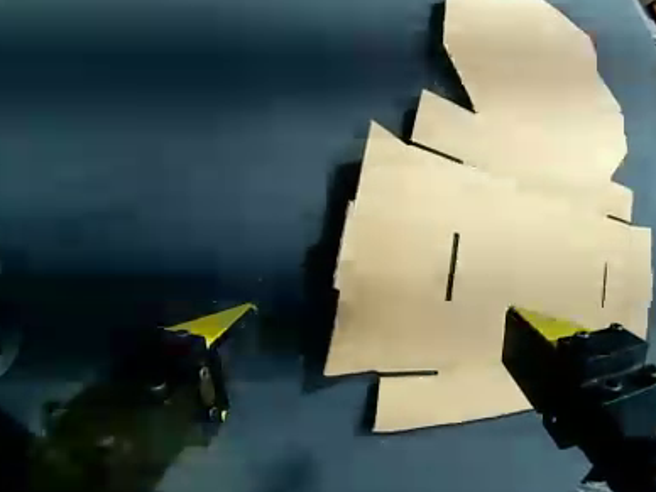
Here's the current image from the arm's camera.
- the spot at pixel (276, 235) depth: 18.9cm
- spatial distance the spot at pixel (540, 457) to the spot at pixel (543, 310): 14.6cm
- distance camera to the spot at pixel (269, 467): 18.2cm
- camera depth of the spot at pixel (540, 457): 23.9cm
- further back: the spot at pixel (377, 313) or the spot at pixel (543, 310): the spot at pixel (543, 310)
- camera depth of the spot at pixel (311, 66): 19.6cm
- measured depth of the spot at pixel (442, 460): 21.1cm
